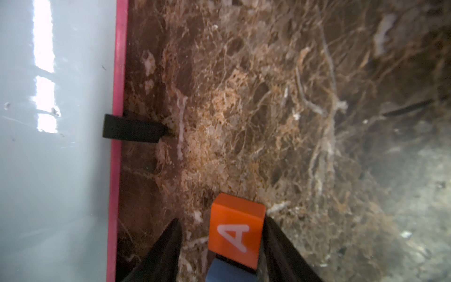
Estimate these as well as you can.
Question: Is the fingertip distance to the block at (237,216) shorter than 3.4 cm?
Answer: yep

